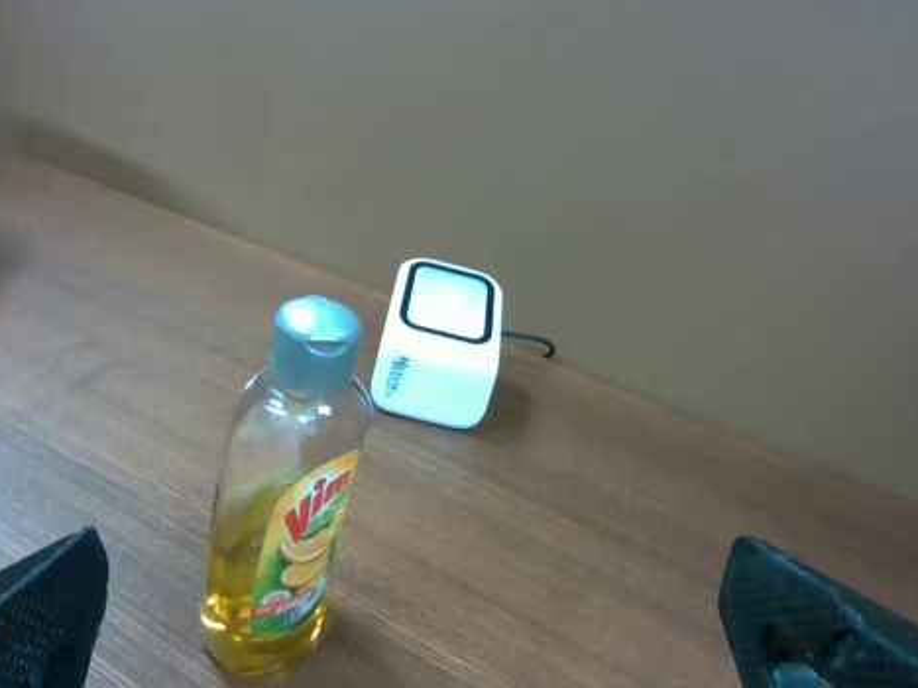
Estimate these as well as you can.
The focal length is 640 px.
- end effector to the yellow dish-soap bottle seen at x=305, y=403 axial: 12.3 centimetres
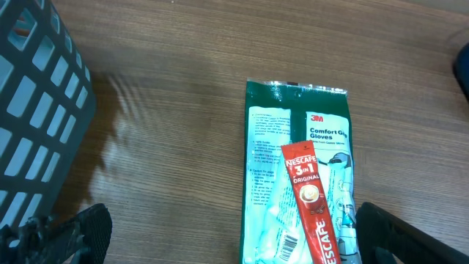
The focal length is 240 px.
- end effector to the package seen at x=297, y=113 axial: 20.2 centimetres
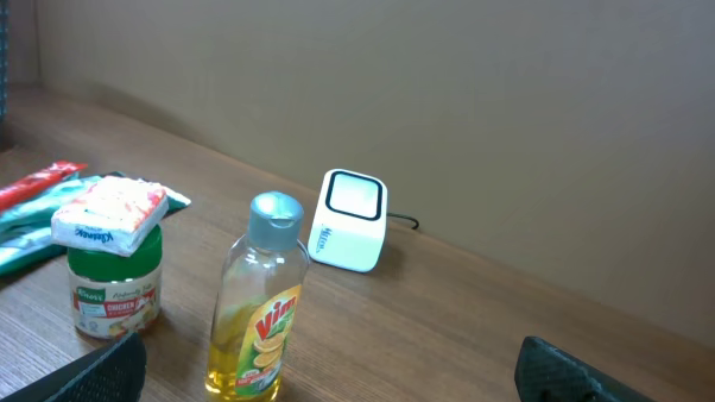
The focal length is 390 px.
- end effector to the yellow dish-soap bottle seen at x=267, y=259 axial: 12.2 centimetres
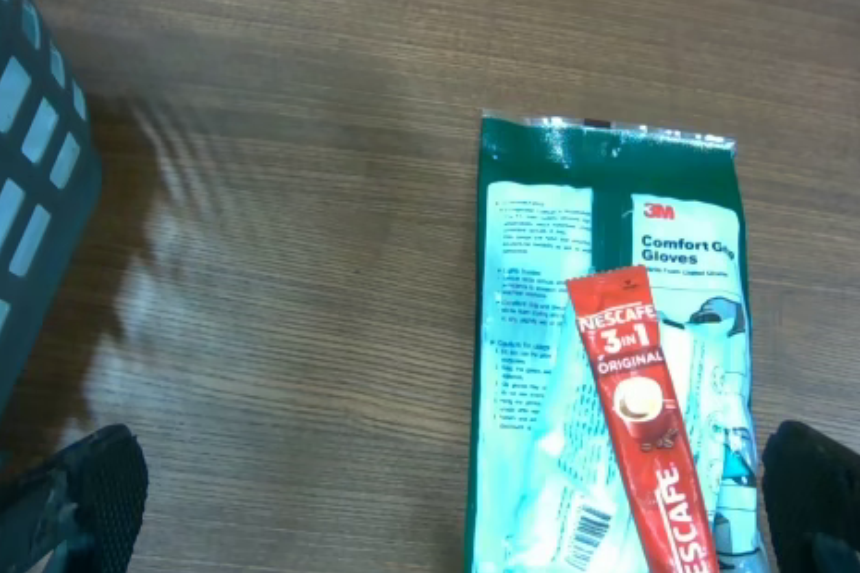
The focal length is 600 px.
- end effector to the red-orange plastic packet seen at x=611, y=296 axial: 13.5 centimetres
